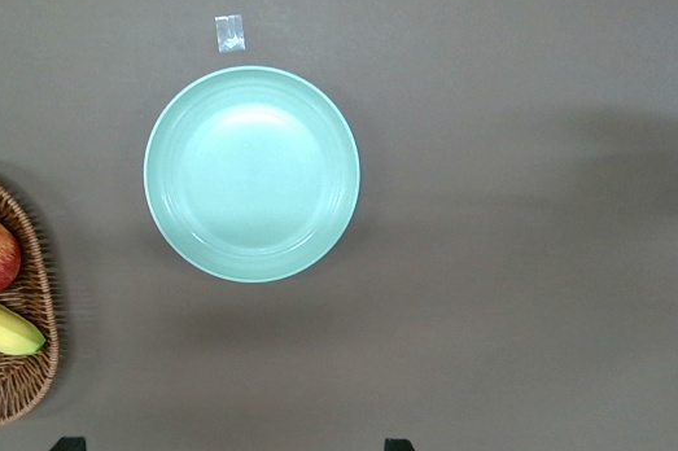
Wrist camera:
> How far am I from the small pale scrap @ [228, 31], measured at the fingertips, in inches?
roughly 15.5 in
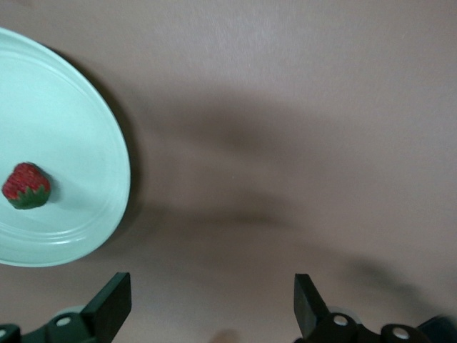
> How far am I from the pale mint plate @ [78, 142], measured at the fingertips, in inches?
roughly 6.4 in
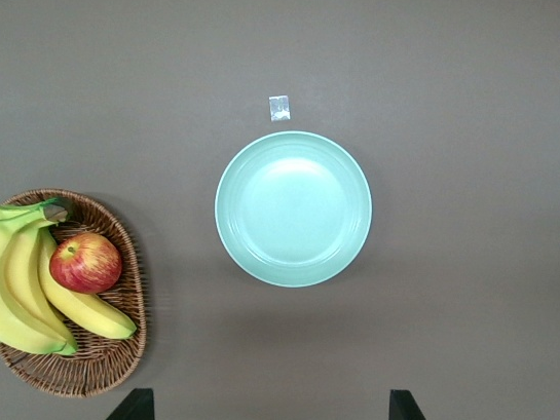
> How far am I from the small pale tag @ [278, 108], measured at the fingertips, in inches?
roughly 16.4 in
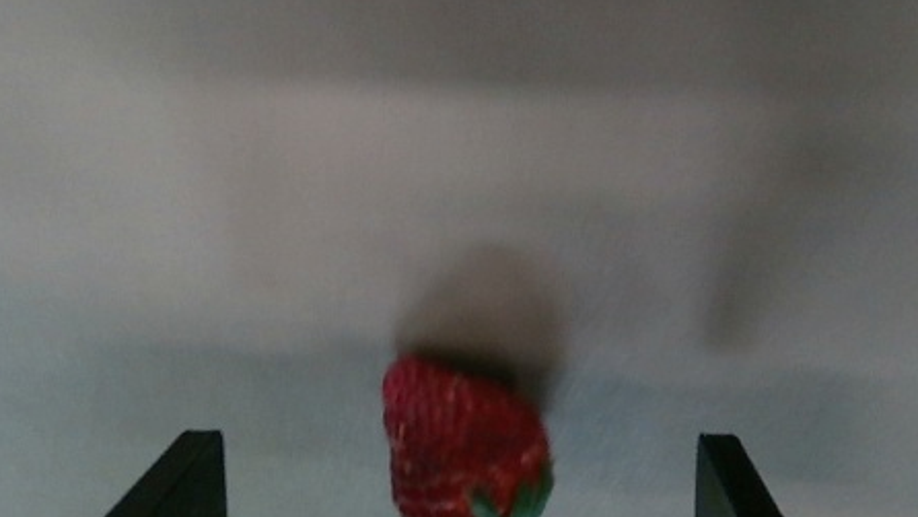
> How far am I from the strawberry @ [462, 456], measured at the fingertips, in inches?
roughly 0.5 in
